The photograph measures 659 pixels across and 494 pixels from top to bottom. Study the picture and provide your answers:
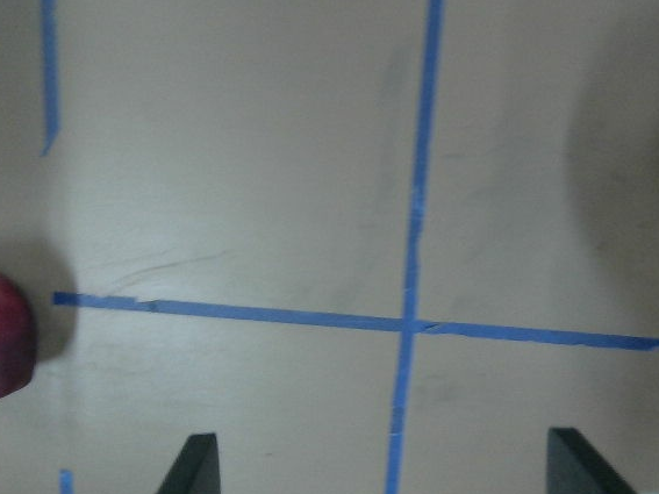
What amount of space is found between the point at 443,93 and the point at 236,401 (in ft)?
0.84

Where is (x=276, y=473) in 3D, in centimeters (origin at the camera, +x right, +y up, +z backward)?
(-4.0, -17.0, -40.5)

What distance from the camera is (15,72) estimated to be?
35.0cm

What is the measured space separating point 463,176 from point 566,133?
70mm

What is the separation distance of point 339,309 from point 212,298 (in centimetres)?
8.9

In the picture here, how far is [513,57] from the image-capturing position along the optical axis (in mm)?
336

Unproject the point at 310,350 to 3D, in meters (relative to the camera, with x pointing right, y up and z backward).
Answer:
(-0.013, -0.073, -0.382)

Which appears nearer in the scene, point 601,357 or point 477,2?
point 477,2

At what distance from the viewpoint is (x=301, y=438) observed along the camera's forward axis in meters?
0.40

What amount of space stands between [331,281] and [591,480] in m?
0.26

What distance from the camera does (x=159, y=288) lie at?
14.85 inches

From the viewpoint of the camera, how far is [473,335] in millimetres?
375

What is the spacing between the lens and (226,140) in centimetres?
35.4

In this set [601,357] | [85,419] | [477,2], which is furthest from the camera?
[85,419]

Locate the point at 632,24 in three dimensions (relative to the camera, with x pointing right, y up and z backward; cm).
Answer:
(18.7, 13.7, -32.9)

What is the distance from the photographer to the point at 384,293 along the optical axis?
372 mm

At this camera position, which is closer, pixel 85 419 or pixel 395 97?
pixel 395 97

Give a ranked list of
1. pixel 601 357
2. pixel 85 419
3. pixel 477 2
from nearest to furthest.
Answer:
pixel 477 2
pixel 601 357
pixel 85 419

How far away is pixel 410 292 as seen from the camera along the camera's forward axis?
1.216ft

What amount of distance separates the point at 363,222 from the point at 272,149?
7.7cm

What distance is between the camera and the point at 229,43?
0.34m

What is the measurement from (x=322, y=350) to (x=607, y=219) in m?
0.21

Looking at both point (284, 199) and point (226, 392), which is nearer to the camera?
point (284, 199)
